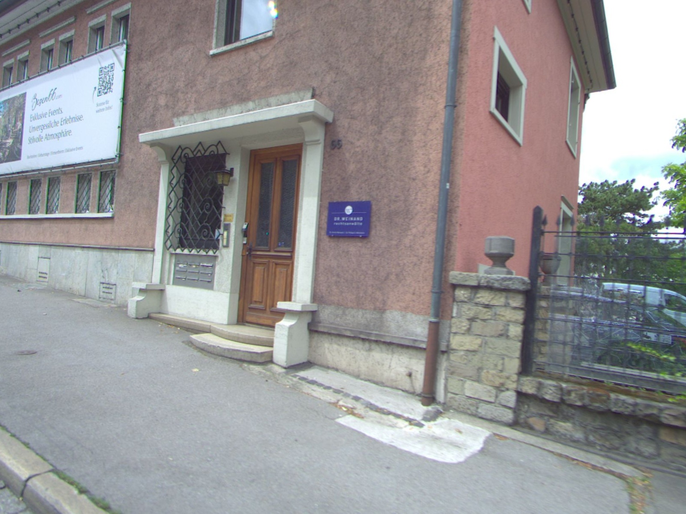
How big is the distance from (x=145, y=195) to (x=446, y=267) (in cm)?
557

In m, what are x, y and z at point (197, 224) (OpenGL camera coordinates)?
(-2.47, 0.54, -7.31)

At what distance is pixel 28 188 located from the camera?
10.0m

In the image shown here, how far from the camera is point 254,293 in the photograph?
616 cm

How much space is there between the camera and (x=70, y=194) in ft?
29.2

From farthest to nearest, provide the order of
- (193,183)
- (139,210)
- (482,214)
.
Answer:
(139,210)
(193,183)
(482,214)

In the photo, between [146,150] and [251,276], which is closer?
[251,276]

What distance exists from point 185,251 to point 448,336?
15.3ft

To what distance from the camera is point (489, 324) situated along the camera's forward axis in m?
4.06

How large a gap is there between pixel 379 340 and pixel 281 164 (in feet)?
9.25

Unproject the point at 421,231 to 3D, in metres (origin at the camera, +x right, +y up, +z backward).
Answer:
(0.86, 0.26, -4.58)

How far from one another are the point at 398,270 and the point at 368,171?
1.19 m

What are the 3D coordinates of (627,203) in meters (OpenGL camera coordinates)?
(18.03, 3.25, -26.38)

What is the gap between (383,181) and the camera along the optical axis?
4.86m

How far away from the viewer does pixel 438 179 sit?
450 centimetres

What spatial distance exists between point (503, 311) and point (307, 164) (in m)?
2.98

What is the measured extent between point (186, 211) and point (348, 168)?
3.31 m

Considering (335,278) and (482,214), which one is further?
(335,278)

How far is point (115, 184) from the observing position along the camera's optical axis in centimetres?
804

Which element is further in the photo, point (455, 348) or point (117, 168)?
point (117, 168)

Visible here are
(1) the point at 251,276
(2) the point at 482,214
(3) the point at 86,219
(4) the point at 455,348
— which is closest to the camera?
(4) the point at 455,348

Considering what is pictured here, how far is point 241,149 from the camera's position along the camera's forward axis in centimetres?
624

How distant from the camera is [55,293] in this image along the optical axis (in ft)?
28.7
